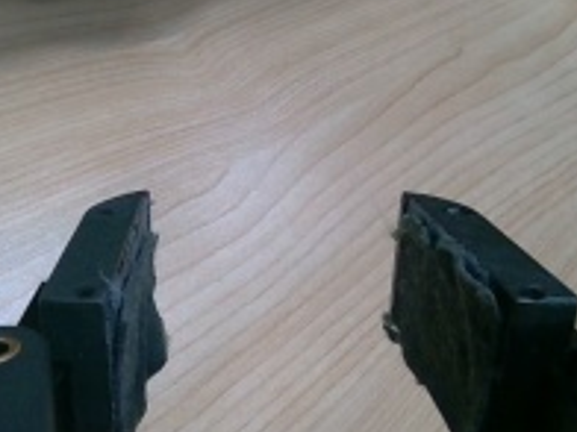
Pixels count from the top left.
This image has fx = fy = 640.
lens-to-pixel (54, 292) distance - 7 cm.
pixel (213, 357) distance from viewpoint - 18 cm.
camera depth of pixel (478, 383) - 8 cm.
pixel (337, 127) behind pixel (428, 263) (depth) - 15 cm.
